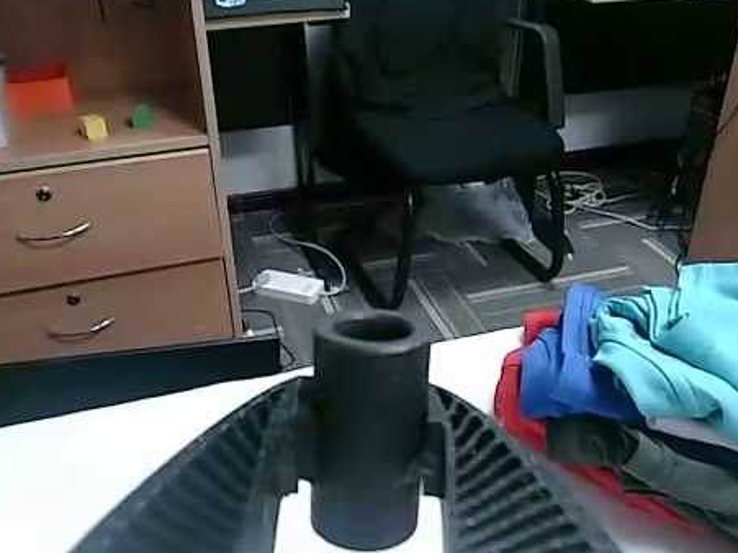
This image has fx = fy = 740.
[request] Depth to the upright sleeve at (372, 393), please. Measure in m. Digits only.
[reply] 0.12
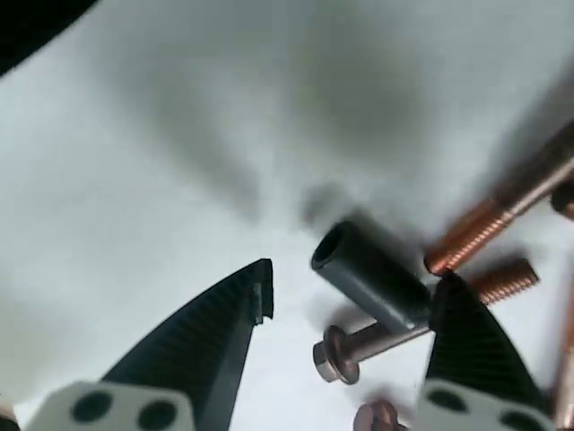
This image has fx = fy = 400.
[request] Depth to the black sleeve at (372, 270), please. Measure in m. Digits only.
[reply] 0.13
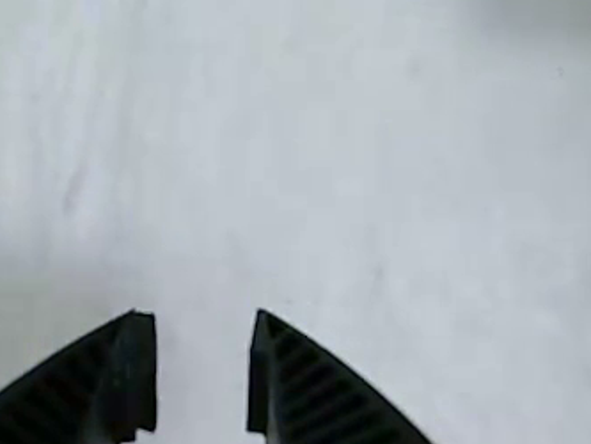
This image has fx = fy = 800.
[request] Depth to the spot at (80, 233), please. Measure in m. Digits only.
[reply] 0.19
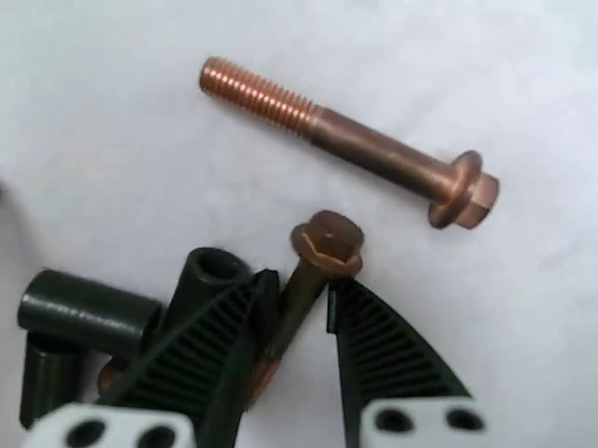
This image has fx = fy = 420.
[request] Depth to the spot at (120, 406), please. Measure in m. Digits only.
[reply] 0.08
